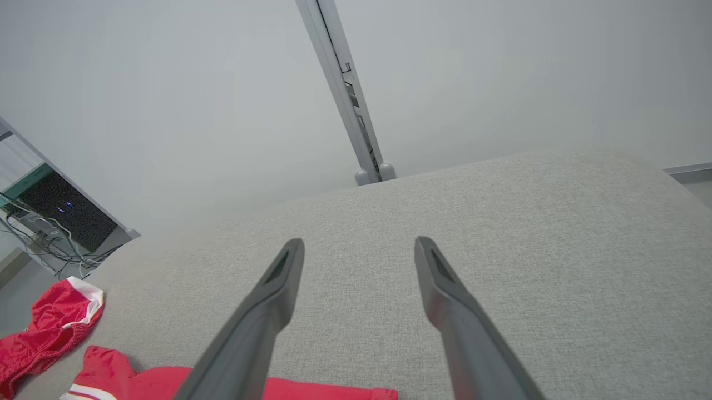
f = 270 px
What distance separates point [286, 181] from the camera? 81.4 cm.
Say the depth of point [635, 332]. 20.0 cm.
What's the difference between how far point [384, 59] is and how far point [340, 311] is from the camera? 28.5 cm.
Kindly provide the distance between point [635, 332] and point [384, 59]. 59.1 cm.
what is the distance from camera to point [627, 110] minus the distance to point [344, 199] 10.2 cm.
